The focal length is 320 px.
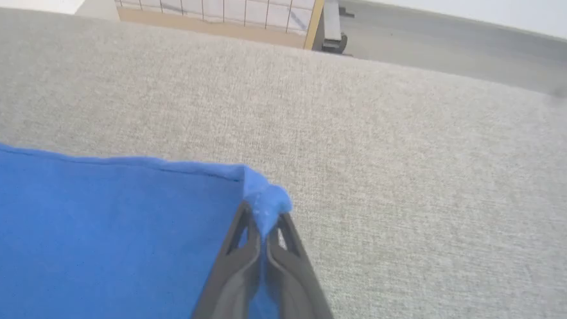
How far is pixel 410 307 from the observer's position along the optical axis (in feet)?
0.445

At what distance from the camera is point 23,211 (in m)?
0.128

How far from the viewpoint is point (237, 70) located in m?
0.204

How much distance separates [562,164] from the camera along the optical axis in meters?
0.207

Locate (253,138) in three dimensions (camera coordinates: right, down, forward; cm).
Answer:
(-1.6, -1.1, 17.3)

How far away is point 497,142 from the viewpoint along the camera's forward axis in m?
0.208

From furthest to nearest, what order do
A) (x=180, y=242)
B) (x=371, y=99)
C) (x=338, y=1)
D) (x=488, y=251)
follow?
1. (x=338, y=1)
2. (x=371, y=99)
3. (x=488, y=251)
4. (x=180, y=242)

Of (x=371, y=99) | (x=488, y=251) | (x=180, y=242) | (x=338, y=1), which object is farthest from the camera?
(x=338, y=1)

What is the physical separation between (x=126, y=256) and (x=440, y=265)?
5.53 inches

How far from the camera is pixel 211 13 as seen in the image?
64.1 centimetres

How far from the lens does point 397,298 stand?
0.137 m

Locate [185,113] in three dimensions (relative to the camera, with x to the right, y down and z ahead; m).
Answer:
(-0.055, -0.026, 0.175)

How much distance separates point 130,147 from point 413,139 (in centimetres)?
16.0

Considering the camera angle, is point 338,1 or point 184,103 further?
point 338,1

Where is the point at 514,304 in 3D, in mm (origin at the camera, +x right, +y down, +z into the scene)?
(103, 65, 146)

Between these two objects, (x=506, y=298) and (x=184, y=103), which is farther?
(x=184, y=103)

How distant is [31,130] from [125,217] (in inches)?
2.98

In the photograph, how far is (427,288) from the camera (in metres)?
0.142

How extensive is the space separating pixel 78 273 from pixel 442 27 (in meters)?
0.896

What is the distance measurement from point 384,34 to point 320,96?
666 millimetres

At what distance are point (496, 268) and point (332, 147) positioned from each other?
9.6 centimetres

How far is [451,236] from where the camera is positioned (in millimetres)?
160

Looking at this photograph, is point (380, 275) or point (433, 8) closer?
point (380, 275)
